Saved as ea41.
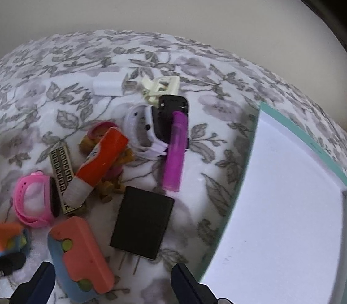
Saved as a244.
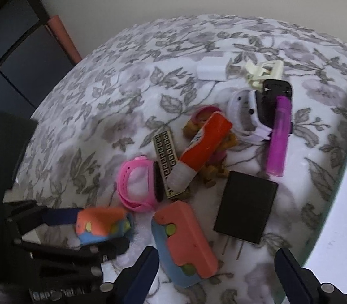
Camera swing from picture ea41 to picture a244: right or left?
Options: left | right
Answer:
left
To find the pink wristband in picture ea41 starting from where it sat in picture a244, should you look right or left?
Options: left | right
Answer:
left
